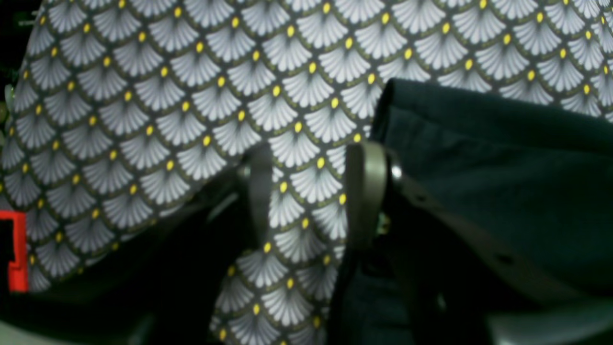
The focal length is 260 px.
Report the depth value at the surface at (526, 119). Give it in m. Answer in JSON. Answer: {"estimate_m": 0.156}
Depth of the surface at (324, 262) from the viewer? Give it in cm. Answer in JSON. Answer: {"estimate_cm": 16.5}
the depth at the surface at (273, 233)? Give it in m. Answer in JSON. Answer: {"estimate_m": 0.166}
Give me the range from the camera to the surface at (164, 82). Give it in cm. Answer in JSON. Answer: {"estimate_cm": 17.1}
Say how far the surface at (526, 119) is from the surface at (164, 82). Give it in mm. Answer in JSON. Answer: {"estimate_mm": 230}
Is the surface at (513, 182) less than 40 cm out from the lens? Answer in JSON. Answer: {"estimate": true}
